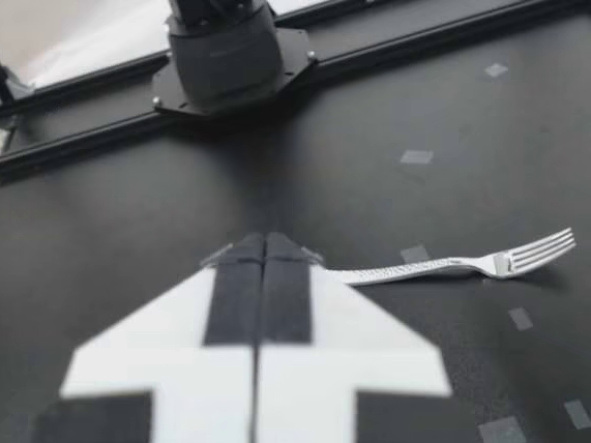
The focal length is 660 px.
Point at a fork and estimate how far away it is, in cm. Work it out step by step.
Position in the image: (446, 267)
Edges: (357, 285), (574, 247)
Span in the image = sqrt((574 - 357)**2 + (285 - 247)**2) = 220 px
Actual span ~ 15.6 cm
Depth = focal length * actual span / span in the image = 660 * 15.6 / 220 = 46.8 cm
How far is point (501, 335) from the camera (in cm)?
43.9
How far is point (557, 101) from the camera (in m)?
0.62
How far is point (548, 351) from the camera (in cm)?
42.1
